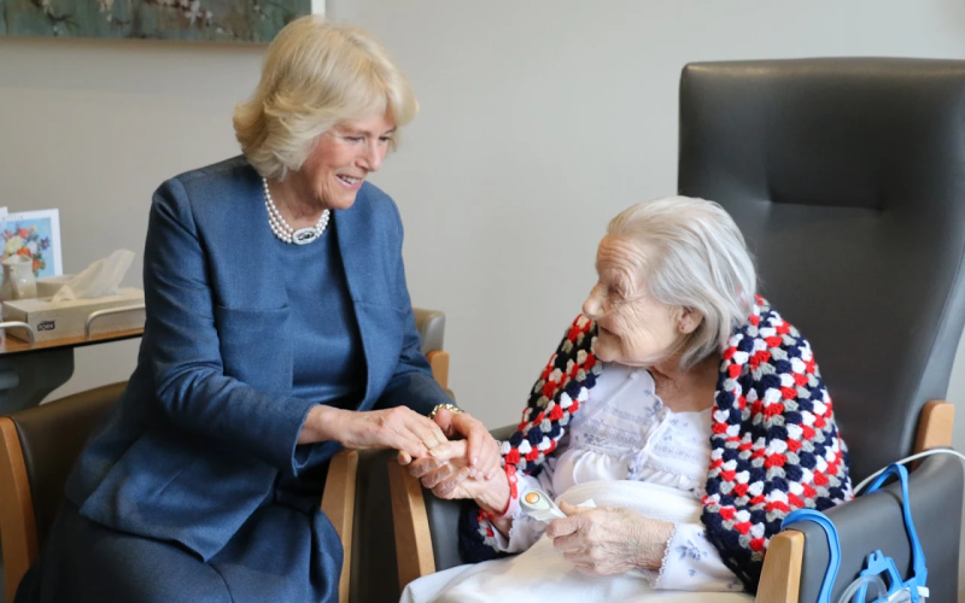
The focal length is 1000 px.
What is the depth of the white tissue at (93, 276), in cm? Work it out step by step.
Edges: (51, 300), (134, 255)
Physical size ≈ 22.8 cm
Size in the image = √((134 - 51)² + (300 - 255)²) = 94 px
Distance = focal length · physical size / size in the image = 1000 · 22.8 / 94 = 242.6 cm
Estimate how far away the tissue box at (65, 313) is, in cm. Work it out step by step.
Edges: (3, 319), (144, 302)
Physical size ≈ 32.1 cm
Size in the image = √((144 - 3)² + (319 - 302)²) = 142 px
Distance = focal length · physical size / size in the image = 1000 · 32.1 / 142 = 226.1 cm
